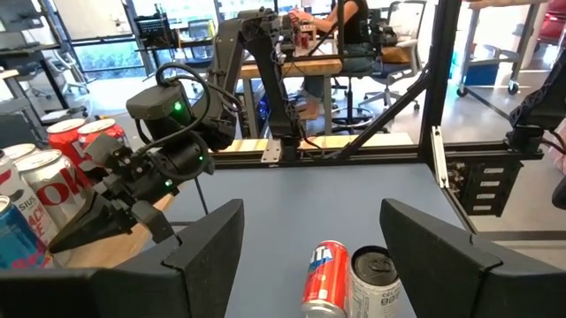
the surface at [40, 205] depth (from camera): 12.5 inches.
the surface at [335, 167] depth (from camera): 29.7 inches.
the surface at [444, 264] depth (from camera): 2.7 inches.
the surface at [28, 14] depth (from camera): 93.8 inches.
